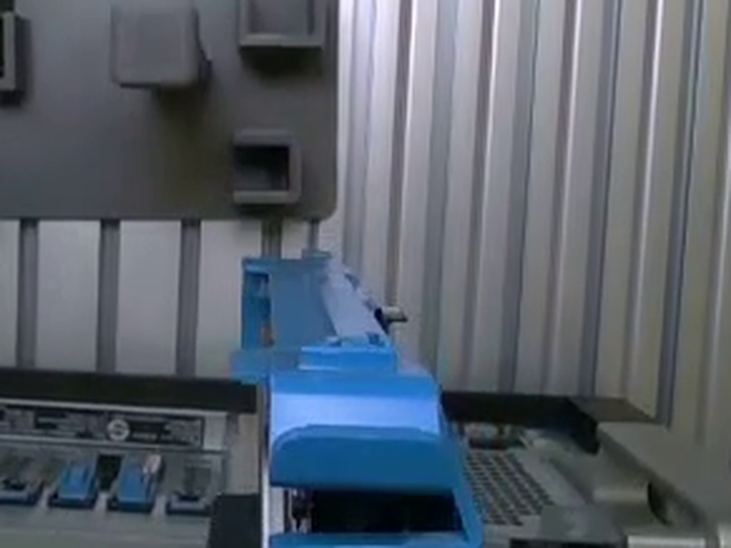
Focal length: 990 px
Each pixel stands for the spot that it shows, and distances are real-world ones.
* **d(the point at <139, 290>, the point at <486, 91>):** 19.4 cm
* **Euclidean the point at <433, 493>–the point at <159, 28>:** 25.2 cm
* **camera proximity the point at <126, 463> vs the point at <139, 290>:** the point at <126, 463>
* **the point at <159, 28> distance from viewpoint:** 32.3 cm
* **the point at <433, 493> range from camera:** 10.7 cm
* **depth to the point at <207, 227>:** 47.3 cm
